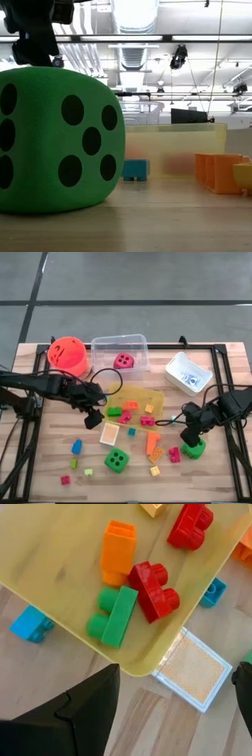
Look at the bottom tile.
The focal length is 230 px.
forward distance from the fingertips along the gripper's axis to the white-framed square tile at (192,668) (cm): 13.5
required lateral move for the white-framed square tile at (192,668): right
